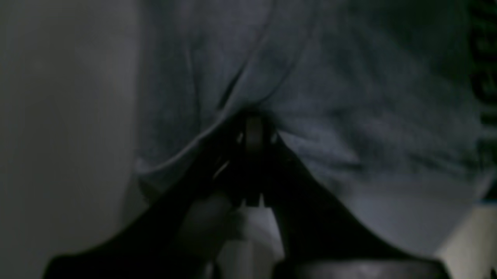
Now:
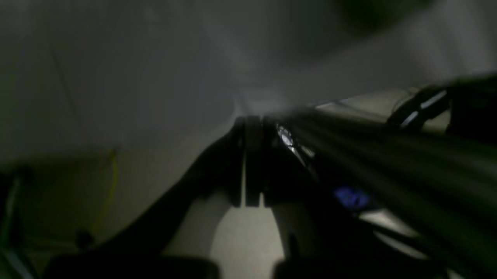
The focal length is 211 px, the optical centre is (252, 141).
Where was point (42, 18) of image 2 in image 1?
out of view
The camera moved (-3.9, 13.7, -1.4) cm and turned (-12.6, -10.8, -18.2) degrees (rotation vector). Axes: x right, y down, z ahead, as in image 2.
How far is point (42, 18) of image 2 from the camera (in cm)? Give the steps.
Same point in image 1: out of view, so can't triangulate
Estimated depth ≈ 13.6 cm
